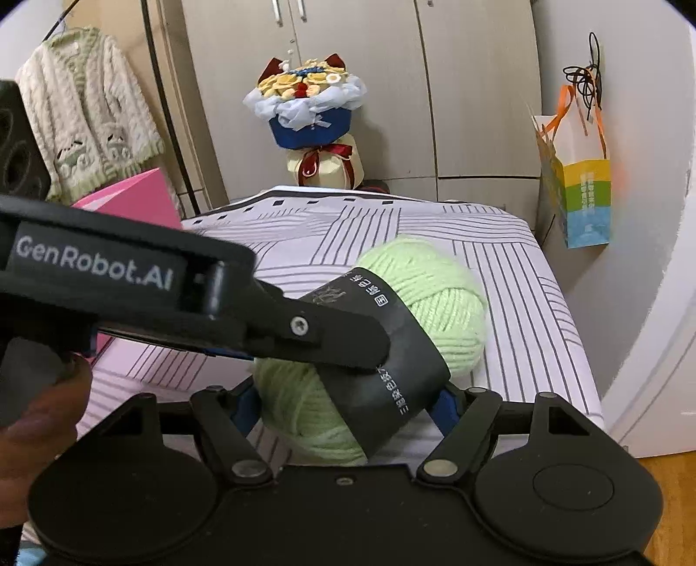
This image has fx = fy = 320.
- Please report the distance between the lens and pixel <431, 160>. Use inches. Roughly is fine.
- 35 inches
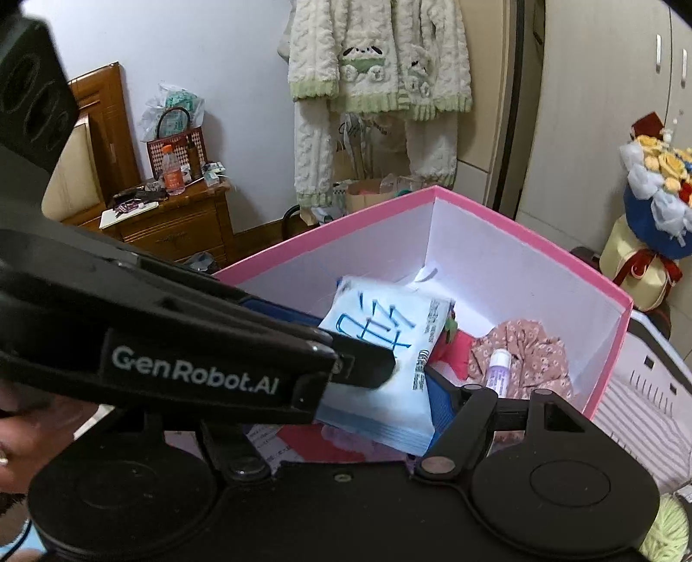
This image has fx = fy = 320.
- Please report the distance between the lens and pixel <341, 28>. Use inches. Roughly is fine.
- 23 inches
